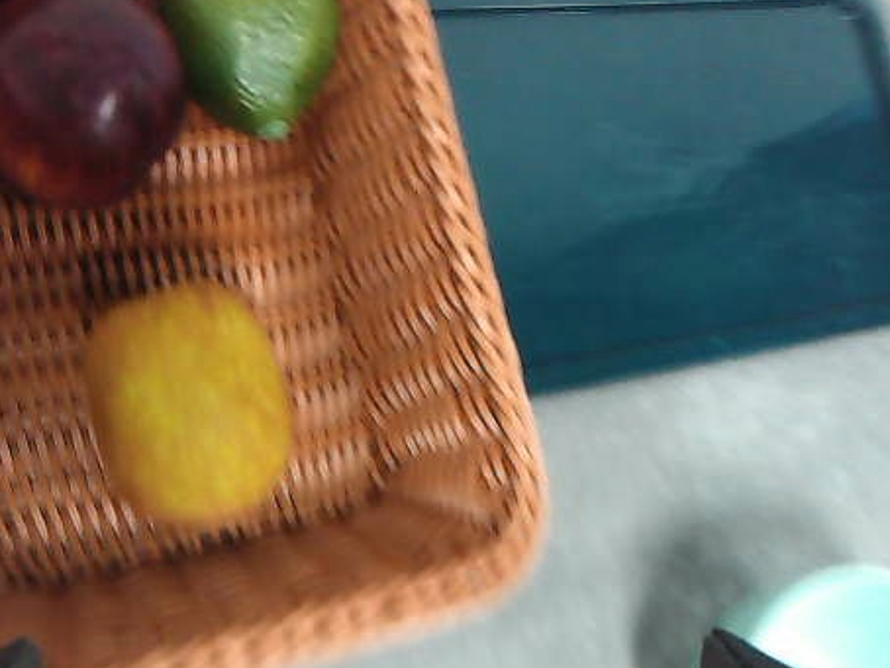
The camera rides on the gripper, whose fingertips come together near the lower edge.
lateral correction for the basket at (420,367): Right by 1.3 centimeters
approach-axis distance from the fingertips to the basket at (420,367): 17.4 centimeters
